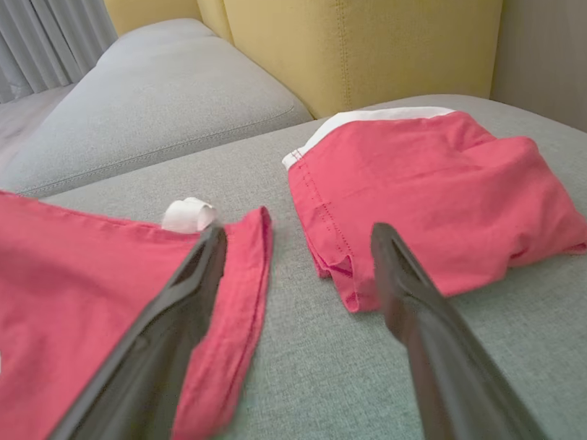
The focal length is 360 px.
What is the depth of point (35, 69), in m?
3.02
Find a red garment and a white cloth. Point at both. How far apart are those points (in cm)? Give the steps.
Red garment: pixel (461, 186), depth ≈ 20.4 cm
White cloth: pixel (423, 112), depth ≈ 28.3 cm
Gap in the image plane ≈ 6.4 cm
Depth gap = 28.3 − 20.4 = 7.9 cm
Straight-line distance = √(gap in the image plane² + depth gap²) = √(6.4² + 7.9²) = 10.2 cm
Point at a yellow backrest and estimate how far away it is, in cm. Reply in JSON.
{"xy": [355, 1], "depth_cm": 49.3}
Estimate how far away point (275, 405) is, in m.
0.16
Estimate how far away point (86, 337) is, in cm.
19.7
